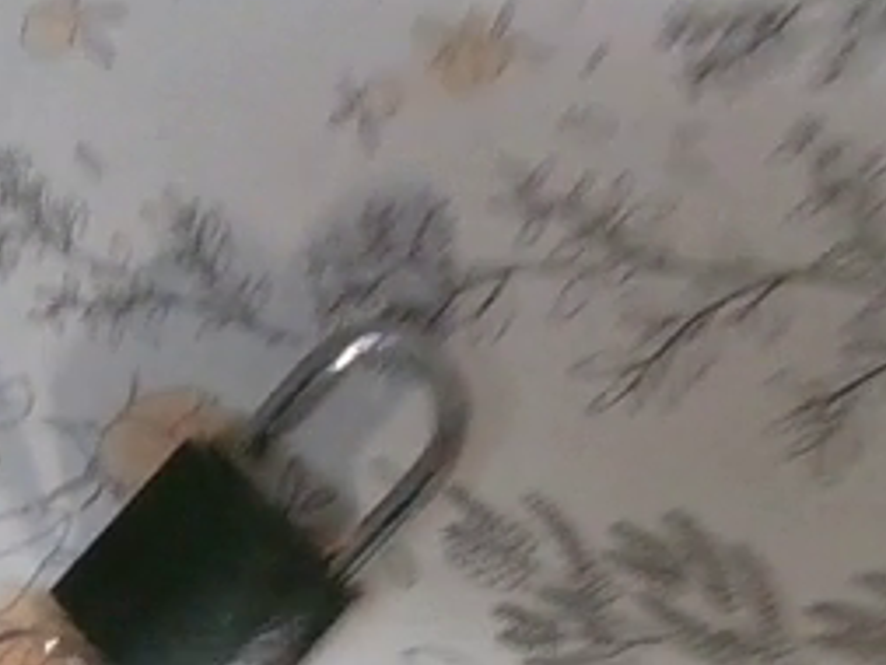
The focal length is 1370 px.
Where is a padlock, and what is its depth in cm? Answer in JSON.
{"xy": [201, 600], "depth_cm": 17.5}
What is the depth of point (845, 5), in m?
0.188
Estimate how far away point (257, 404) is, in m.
0.191
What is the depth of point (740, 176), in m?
0.186
